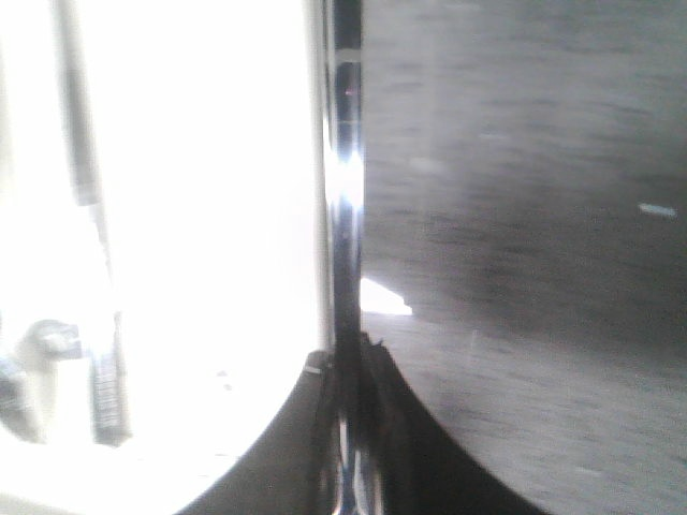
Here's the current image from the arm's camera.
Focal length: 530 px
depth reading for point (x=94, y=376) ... 22 cm
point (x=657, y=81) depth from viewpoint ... 15 cm
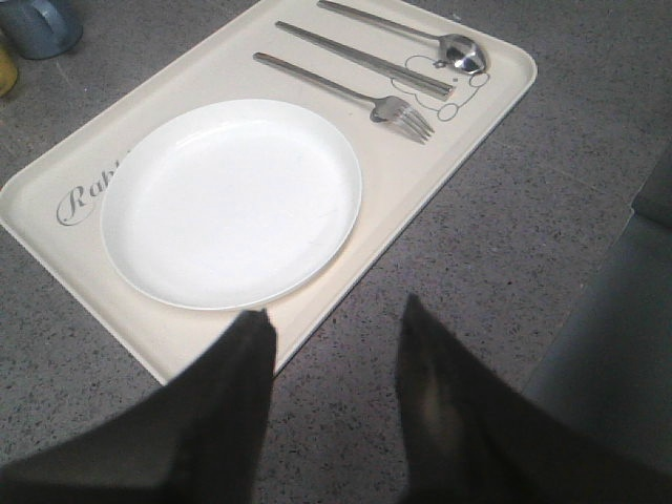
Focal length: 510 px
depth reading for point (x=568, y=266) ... 34 cm
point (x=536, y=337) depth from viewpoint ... 31 cm
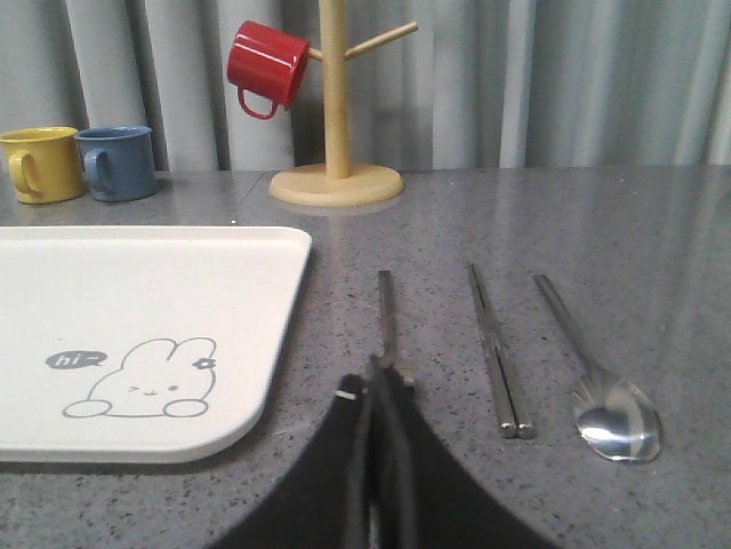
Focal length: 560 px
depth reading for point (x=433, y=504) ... 7 cm
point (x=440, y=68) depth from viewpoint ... 66 cm
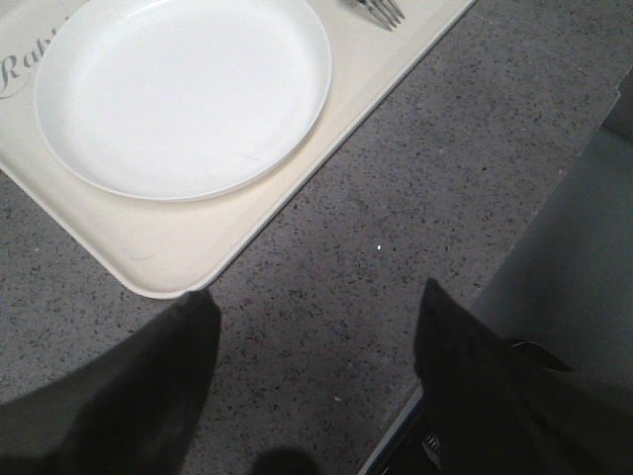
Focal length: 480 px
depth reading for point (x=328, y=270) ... 27 cm
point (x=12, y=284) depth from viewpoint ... 27 cm
